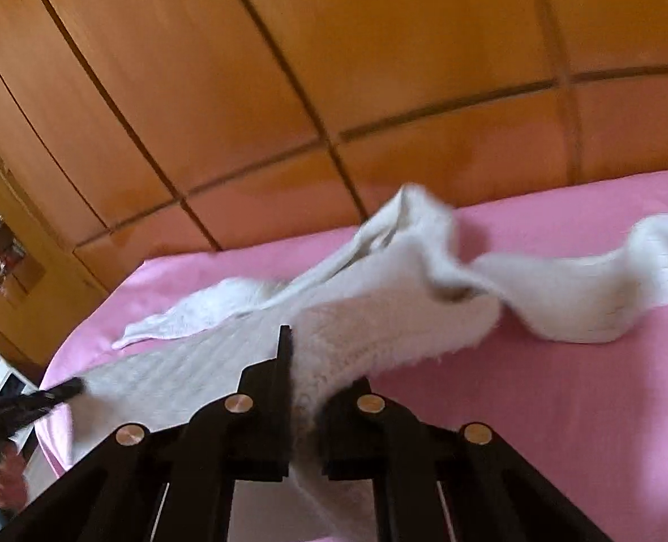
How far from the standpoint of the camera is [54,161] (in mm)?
781

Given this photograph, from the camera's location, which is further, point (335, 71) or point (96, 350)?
point (96, 350)

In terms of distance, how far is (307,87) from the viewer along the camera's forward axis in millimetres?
507

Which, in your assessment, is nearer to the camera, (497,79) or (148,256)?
(497,79)

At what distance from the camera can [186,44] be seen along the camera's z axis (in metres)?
0.476

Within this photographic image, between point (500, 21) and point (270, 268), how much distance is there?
0.598m

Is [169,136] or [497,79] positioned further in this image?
[169,136]

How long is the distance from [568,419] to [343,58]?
0.540 metres

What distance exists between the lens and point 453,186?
586mm

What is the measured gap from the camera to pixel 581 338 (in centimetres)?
29.6

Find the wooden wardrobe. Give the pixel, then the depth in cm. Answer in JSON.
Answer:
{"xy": [355, 41], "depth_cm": 43.1}

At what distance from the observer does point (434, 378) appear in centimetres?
34.9

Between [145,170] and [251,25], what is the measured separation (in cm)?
46.6

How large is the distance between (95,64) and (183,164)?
318 mm

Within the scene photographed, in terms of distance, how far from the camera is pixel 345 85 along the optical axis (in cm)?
49.4

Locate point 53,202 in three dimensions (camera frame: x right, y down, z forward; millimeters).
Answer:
(-991, -235, 938)

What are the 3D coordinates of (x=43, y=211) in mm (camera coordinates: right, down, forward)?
(-1120, -220, 1003)

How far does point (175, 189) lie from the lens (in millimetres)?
755
